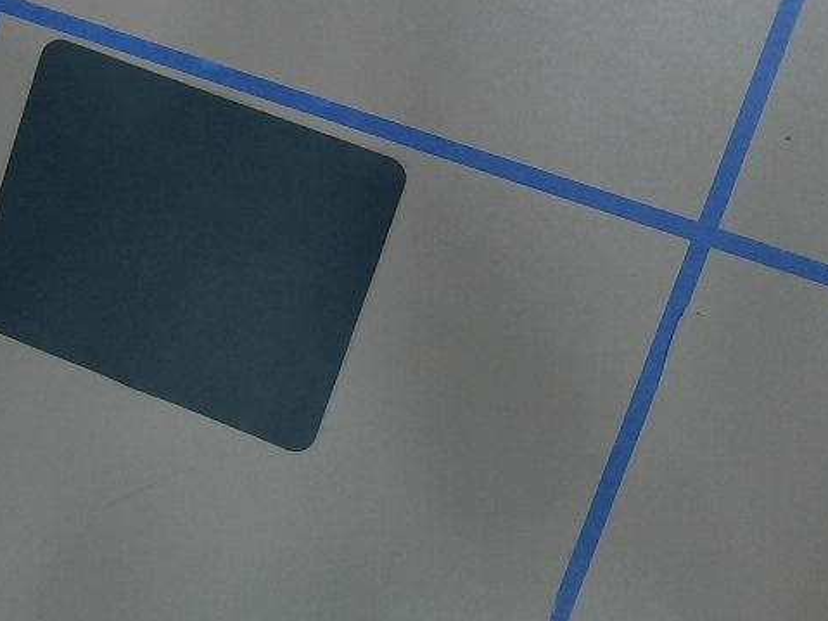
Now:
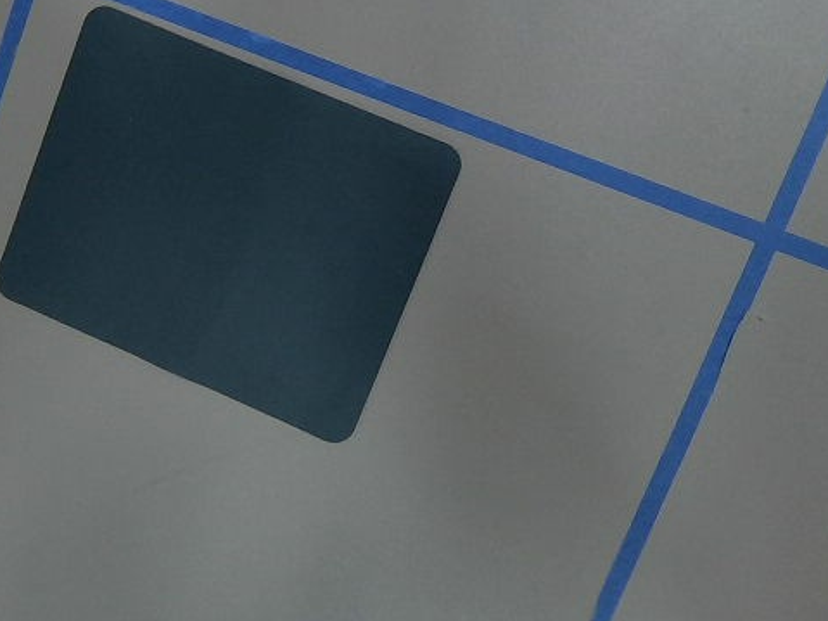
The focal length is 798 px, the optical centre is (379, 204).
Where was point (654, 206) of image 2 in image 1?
[592, 210]
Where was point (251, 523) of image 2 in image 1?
[220, 533]
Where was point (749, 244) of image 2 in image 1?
[685, 243]
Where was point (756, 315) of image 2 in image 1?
[695, 311]
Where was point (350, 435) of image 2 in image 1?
[311, 443]
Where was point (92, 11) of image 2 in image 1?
[48, 45]
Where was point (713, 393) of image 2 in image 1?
[658, 388]
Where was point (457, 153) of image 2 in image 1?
[401, 166]
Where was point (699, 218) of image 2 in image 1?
[636, 220]
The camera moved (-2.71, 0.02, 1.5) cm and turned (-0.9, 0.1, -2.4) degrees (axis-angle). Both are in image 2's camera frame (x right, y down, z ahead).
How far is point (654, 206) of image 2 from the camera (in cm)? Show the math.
Same point in image 1: (592, 210)
Lens distortion: small
Corrected for the turn = (592, 210) rotated by (0.9, -0.1, 2.4) degrees = (590, 206)
Shift in x = 590 − 654 = -64 px
Pixels from centre = 590 − 379 = 211 px
Depth = (focal length × move right − pixels from centre × move ahead) / shift = (798 × (-2.71) − 211 × 1.5) / (-64) = (-2162.58 − 316.5) / (-64) = -2479.08 / (-64) = 38.7 cm
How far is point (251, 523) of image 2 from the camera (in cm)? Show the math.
Same point in image 1: (220, 533)
Lens distortion: small
Corrected for the turn = (220, 533) rotated by (0.9, -0.1, 2.4) degrees = (206, 512)
Shift in x = 206 − 251 = -45 px
Pixels from centre = 206 − 379 = -173 px
Depth = (focal length × move right − pixels from centre × move ahead) / shift = (798 × (-2.71) − (-173) × 1.5) / (-45) = (-2162.58 − (-259.5)) / (-45) = -1903.08 / (-45) = 42.3 cm
